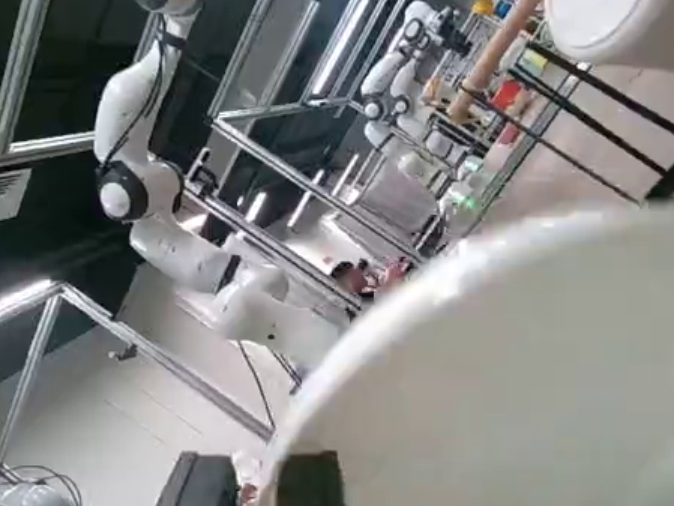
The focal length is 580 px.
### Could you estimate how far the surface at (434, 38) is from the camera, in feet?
Looks like 8.9 feet.

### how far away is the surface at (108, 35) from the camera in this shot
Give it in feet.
13.2 feet from the camera.

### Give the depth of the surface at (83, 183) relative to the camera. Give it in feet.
16.1 feet, roughly.

